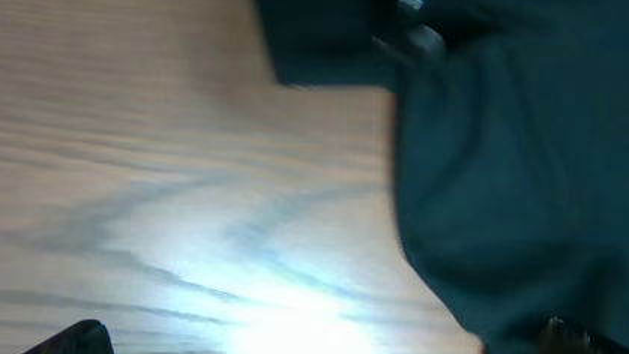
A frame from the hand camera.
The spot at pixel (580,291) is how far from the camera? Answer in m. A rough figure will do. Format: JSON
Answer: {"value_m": 0.31}
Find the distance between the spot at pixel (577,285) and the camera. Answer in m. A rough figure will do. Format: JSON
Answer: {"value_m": 0.31}
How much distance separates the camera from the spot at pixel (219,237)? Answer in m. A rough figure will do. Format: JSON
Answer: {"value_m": 0.28}
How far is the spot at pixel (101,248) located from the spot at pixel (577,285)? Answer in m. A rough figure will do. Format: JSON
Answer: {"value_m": 0.29}
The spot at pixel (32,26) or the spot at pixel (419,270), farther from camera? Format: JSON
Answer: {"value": "spot at pixel (419,270)"}
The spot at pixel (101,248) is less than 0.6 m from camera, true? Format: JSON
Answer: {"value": true}
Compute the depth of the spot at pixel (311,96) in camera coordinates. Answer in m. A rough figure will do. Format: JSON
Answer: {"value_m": 0.28}
